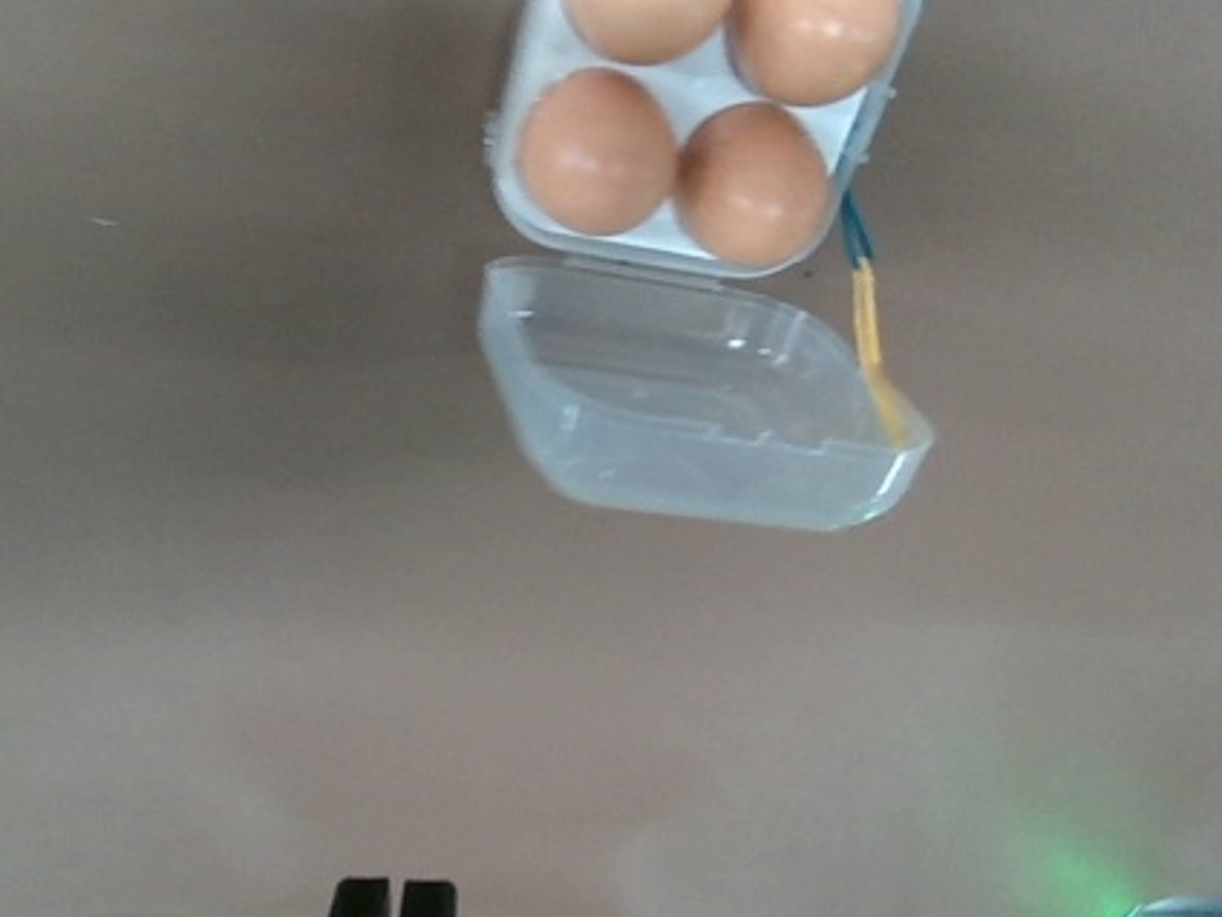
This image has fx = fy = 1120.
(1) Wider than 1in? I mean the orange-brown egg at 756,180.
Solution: yes
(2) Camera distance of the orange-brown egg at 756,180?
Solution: The depth is 0.296m.
